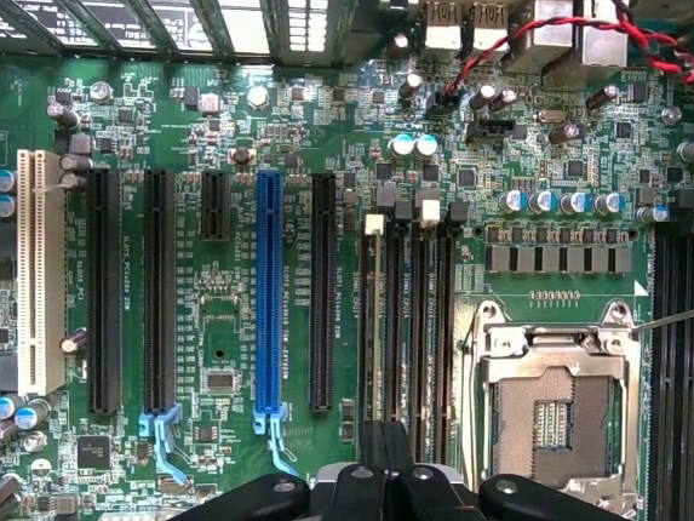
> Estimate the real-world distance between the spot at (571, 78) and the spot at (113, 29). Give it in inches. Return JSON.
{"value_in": 6.7}
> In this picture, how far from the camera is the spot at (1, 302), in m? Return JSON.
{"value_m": 0.178}
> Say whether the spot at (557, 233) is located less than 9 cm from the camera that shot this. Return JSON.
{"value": false}
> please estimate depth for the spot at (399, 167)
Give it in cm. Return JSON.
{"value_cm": 19.1}
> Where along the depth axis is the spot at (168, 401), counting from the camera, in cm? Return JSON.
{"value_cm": 17.9}
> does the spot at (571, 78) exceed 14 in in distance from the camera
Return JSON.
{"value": false}
